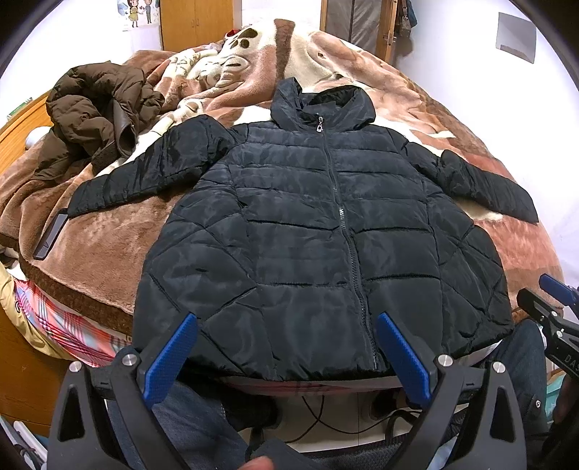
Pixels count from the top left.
Can you tell how far pixel (363, 137) is from the camera?
435 mm

Find a black quilted hooded jacket. Give the pixel, then the depth in mm.
(318, 231), 282 mm

between pixel (315, 209) and pixel (349, 375) which is further from camera
pixel (315, 209)

